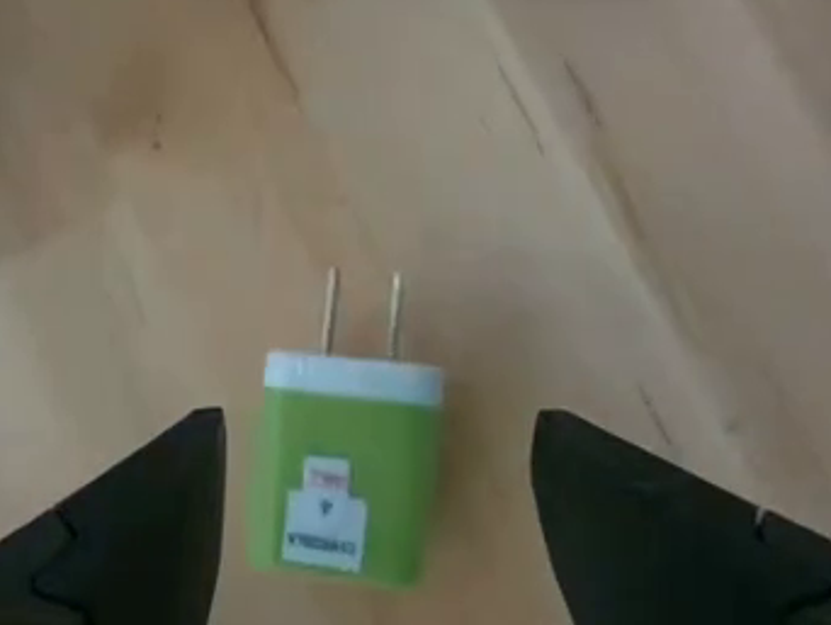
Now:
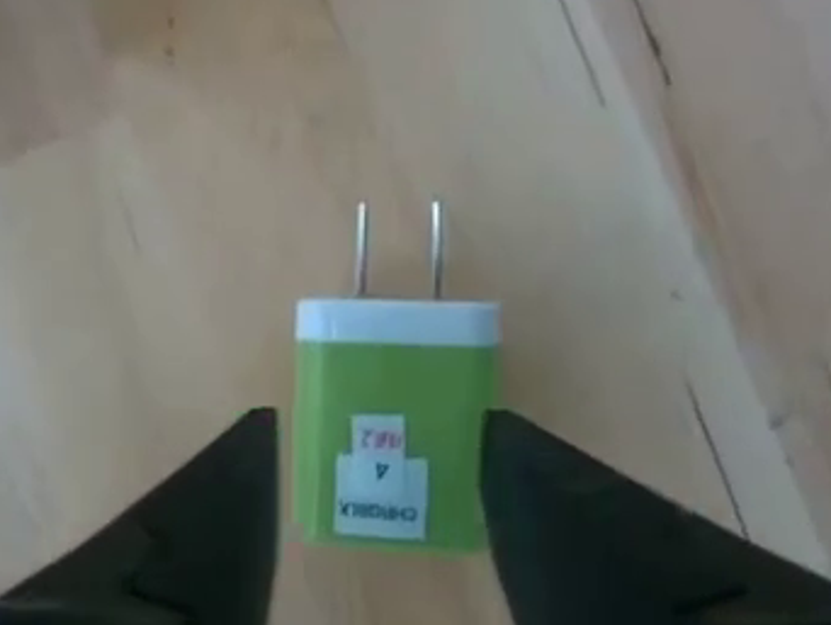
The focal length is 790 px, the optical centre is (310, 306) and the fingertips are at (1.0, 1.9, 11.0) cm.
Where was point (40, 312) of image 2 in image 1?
[59, 380]
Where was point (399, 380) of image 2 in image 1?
[349, 428]
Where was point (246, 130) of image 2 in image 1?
[231, 205]
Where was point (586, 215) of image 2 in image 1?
[540, 263]
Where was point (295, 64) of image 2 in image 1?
[269, 145]
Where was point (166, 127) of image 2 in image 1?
[161, 209]
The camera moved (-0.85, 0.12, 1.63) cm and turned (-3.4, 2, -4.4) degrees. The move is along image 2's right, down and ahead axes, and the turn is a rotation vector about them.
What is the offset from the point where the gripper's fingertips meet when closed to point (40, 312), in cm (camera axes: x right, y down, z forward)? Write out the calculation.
Same point in image 1: (59, 380)
Lens distortion: small
Without the rotation = (59, 380) rotated by (3.4, -2, 4.4) degrees = (26, 313)
Disparity in x = 26 - 40 = -14 px
Pixels from centre = 26 - 310 = -284 px
Depth = (focal length × move right - pixels from centre × move ahead) / disparity = (790 × (-0.85) - (-284) × 1.63) / (-14) = (-671.5 - (-462.92)) / (-14) = -208.58 / (-14) = 14.9 cm
Right of the camera = (x - centre x) × depth / focal length = (40 - 310) × 14.9 / 790 = -5.1 cm
Down from the camera = (y - centre y) × depth / focal length = (312 - 306) × 14.9 / 790 = 0.1 cm
Offset = (right, down, depth) - fingertips = (-5.1, 0.1, 14.9) - (1.0, 1.9, 11.0) = (-6.1, -1.8, 3.9) cm
If I closed now, would that point be between the fingertips? no
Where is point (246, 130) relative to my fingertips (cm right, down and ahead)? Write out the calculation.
Same point in image 1: (231, 205)
Lens distortion: small
Without the rotation = (231, 205) rotated by (3.4, -2, 4.4) degrees = (212, 150)
Disparity in x = 212 - 246 = -34 px
Pixels from centre = 212 - 310 = -98 px
Depth = (focal length × move right - pixels from centre × move ahead) / disparity = (790 × (-0.85) - (-98) × 1.63) / (-34) = (-671.5 - (-159.74)) / (-34) = -511.76 / (-34) = 15.1 cm
Right of the camera = (x - centre x) × depth / focal length = (246 - 310) × 15.1 / 790 = -1.2 cm
Down from the camera = (y - centre y) × depth / focal length = (130 - 306) × 15.1 / 790 = -3.4 cm
Offset = (right, down, depth) - fingertips = (-1.2, -3.4, 15.1) - (1.0, 1.9, 11.0) = (-2.2, -5.3, 4.1) cm
If I closed now, would that point be between the fingertips? no
